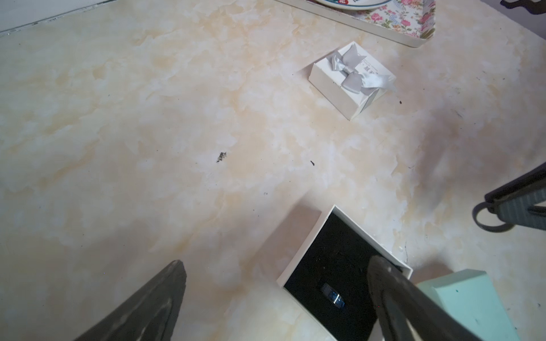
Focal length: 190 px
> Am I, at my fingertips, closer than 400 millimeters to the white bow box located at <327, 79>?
Yes.
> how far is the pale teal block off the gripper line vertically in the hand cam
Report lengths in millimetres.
61 down
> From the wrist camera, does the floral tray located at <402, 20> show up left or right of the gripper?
right
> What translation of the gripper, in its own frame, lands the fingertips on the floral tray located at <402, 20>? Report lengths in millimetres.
214 right, 143 up and 325 forward
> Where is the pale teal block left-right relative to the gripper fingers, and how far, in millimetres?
144 right
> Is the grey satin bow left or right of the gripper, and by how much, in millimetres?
96 right
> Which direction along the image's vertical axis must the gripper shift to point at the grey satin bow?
up
